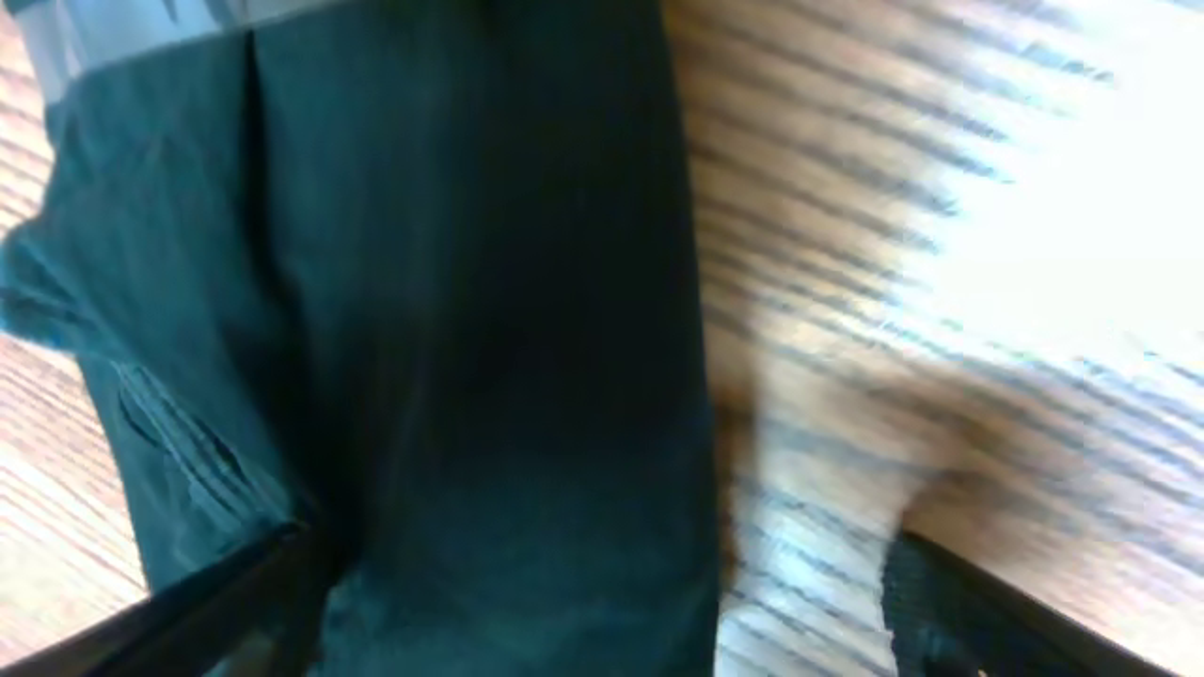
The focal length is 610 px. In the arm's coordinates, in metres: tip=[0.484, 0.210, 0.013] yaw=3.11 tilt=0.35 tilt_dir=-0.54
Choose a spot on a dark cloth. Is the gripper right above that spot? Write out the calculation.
Dark cloth: pixel (471, 320)
Going straight down, the gripper lands at: (612, 533)
Gap right in the picture ≈ -0.023 m
Gap up in the picture ≈ 0.035 m
Picture right, in the arm's axes = (cos(yaw), sin(yaw)) = (cos(3.11), sin(3.11)) = (-1.000, 0.032)
Picture up, in the arm's axes = (-sin(yaw), cos(yaw)) = (-0.032, -1.000)
Move = gap right × picture right + gap up × picture up = -0.023 × (-1.000, 0.032) + 0.035 × (-0.032, -1.000) = (0.022, -0.036) m
Target = tip + move = (0.484, 0.210) + (0.022, -0.036) = (0.506, 0.174) m
Length of the move = √(0.022² + (-0.036)²) = 0.042 m
Lined up (within 0.02 m)? 0.042 ≥ 0.02, so no
